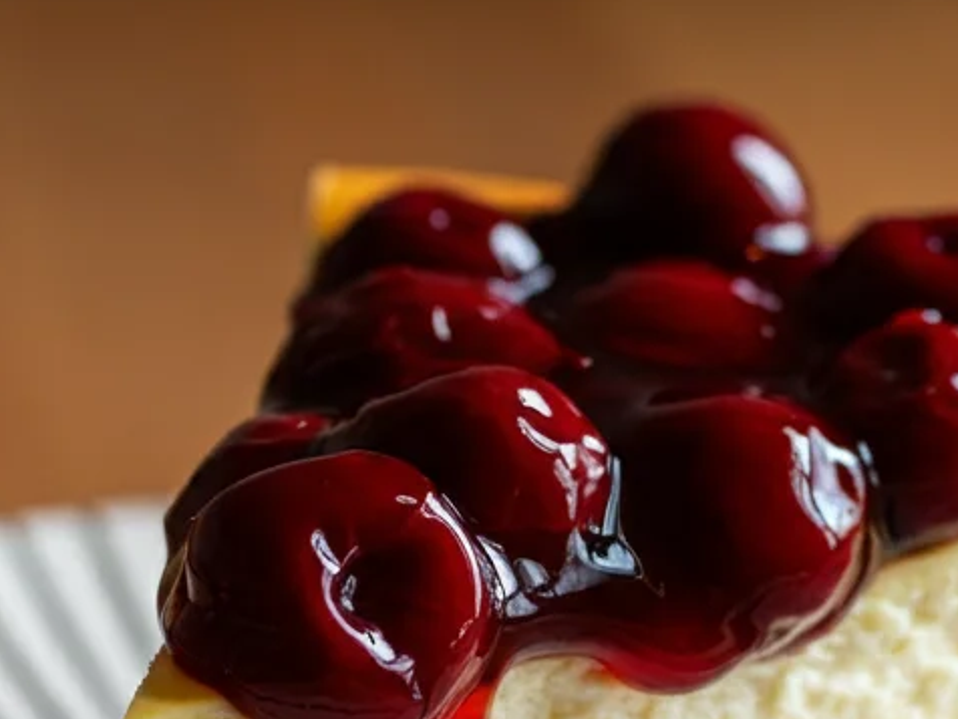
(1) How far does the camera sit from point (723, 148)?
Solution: 42.7 centimetres
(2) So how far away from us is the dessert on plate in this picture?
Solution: 38.7 centimetres
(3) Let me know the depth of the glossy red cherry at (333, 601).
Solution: 36.2 centimetres
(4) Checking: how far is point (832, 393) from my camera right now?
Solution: 39.3 centimetres
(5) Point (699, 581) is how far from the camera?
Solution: 37.8 centimetres
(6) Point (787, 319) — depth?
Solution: 40.8 centimetres
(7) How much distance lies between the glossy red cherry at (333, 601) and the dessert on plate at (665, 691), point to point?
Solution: 3.5 centimetres
